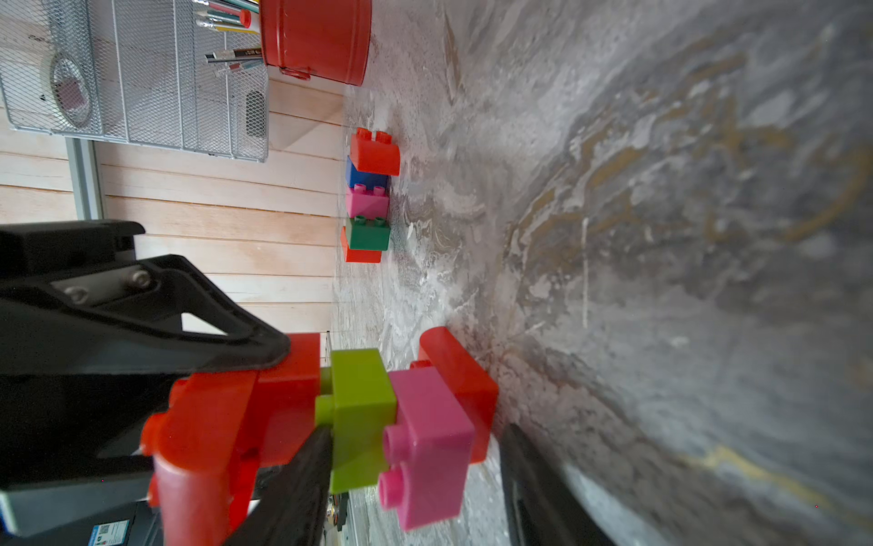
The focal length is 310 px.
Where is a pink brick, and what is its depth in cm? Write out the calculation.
Location: (428, 442)
Opposite edges: (383, 445), (470, 454)
Size in pixels = sqrt((470 - 383)^2 + (454 - 445)^2) = 87 px
Physical size ≈ 2.5 cm
Distance = focal length * physical size / size in pixels = 310 * 2.5 / 87 = 8.9 cm
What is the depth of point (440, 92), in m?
0.164
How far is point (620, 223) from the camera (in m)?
0.070
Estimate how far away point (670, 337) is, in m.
0.060
